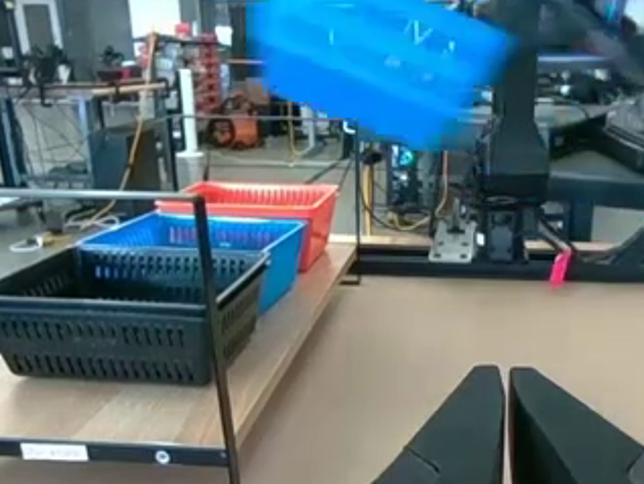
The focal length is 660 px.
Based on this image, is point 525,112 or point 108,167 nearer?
point 525,112

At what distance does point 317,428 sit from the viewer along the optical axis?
460 millimetres

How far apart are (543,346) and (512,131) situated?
24.2 cm

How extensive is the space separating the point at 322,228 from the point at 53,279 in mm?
269

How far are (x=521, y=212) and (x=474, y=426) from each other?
0.681 meters

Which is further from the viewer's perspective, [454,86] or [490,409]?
[454,86]

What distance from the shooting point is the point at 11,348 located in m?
0.463

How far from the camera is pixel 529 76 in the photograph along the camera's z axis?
2.187 feet

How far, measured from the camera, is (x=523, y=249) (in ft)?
2.402

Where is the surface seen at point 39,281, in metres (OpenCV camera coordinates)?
(-0.197, 0.029, 0.513)

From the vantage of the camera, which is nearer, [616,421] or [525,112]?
[616,421]

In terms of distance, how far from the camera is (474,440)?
0.239ft

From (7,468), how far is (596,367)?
433 millimetres

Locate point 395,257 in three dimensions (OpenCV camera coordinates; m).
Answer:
(0.088, 0.018, 0.779)

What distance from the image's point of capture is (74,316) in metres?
0.437

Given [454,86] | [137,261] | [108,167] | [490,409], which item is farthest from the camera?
[108,167]

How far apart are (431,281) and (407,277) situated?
37 mm

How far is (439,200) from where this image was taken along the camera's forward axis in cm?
78.2

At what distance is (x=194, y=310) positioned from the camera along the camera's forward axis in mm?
415

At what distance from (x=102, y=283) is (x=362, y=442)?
25.9 cm

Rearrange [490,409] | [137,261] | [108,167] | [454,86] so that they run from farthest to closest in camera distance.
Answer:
1. [108,167]
2. [137,261]
3. [454,86]
4. [490,409]

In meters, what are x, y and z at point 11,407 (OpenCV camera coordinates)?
(-0.185, 0.101, 0.434)

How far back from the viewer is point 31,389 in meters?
0.453
